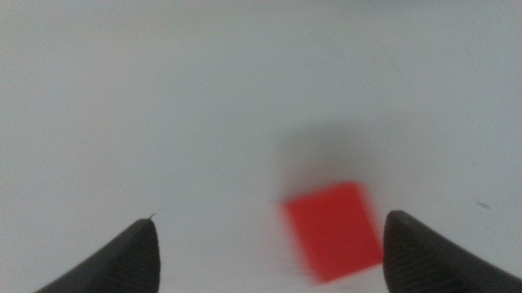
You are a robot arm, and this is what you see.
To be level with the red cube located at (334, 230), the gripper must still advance 4.0 inches.
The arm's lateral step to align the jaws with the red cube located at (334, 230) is 1.7 inches right.
